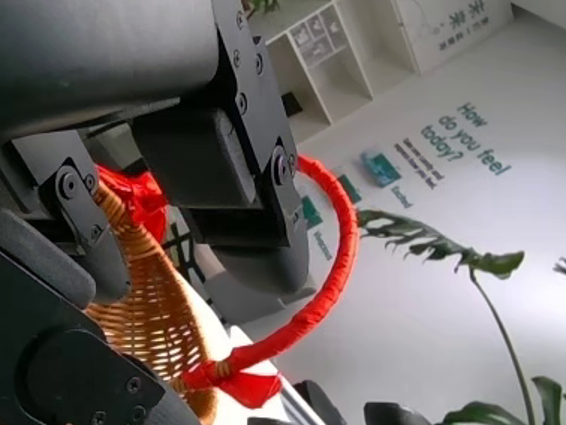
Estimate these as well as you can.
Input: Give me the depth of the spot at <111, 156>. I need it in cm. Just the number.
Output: 406.2
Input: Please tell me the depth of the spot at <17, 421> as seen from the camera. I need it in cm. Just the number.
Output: 9.2
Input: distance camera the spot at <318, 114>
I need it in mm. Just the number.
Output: 4614
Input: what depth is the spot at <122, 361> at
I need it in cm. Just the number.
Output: 10.4
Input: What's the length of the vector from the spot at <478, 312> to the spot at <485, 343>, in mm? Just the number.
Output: 177
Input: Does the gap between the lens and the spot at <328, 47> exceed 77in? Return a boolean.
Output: True
